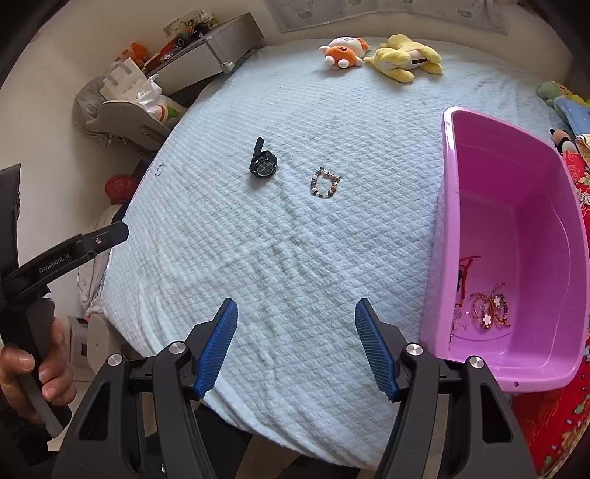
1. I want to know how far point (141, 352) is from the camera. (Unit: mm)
469 mm.
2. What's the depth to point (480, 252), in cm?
31.2 cm.
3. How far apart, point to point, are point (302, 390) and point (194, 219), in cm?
47.2 cm.
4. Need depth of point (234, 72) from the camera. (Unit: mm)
824 mm.
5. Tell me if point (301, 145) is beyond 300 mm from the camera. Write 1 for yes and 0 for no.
1
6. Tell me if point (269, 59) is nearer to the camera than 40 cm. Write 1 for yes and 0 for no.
0
